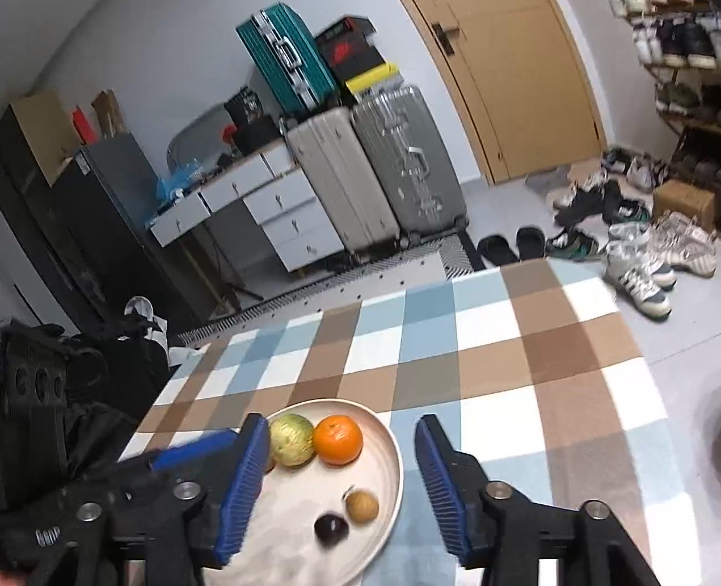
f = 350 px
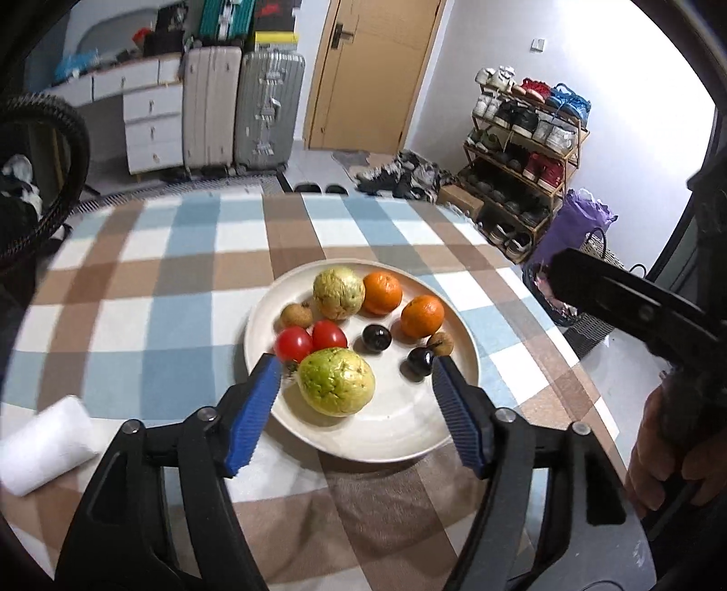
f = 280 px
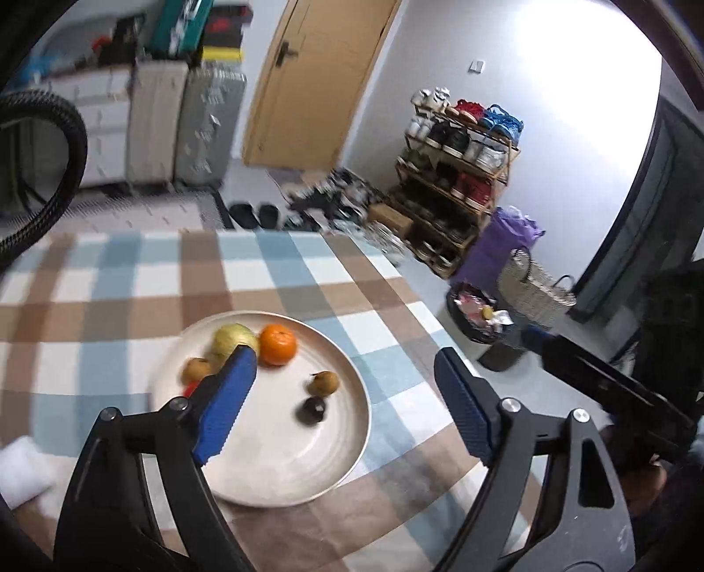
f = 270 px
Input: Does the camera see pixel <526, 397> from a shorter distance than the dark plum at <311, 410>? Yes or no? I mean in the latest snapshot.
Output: no
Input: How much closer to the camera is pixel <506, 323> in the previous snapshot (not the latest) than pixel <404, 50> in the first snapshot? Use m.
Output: 1.6
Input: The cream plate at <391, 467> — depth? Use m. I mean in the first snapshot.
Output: 0.3
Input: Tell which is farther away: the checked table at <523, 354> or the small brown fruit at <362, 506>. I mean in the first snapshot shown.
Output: checked table
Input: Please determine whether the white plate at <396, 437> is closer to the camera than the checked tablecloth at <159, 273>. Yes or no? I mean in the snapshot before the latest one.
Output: yes
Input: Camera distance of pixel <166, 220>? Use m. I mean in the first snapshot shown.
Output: 2.0
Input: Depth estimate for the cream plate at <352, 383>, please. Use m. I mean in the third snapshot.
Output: 0.3
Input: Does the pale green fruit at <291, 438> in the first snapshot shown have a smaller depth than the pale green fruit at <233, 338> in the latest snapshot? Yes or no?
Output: no
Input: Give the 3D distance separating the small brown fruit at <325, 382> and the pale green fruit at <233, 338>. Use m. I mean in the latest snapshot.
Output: 0.1
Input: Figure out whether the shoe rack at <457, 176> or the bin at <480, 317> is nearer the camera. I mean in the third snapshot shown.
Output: bin
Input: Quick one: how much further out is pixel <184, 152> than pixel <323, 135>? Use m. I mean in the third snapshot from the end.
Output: 0.6
